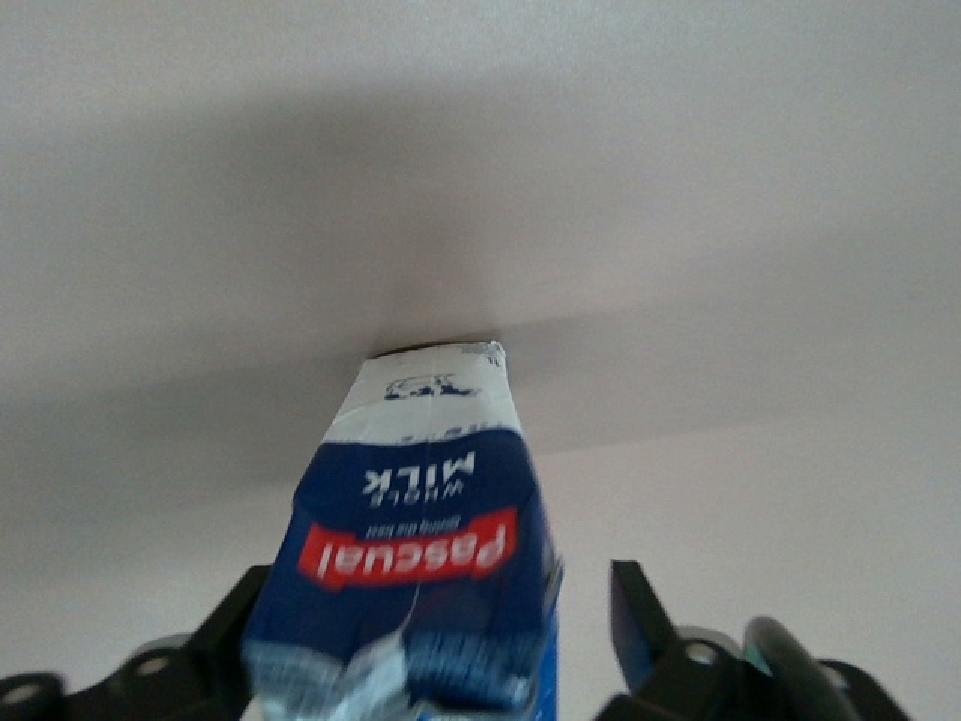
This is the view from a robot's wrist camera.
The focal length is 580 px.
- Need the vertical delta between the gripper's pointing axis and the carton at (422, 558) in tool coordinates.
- It's 2 centimetres up.
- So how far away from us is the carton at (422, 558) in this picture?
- Roughly 13 centimetres from the viewpoint.
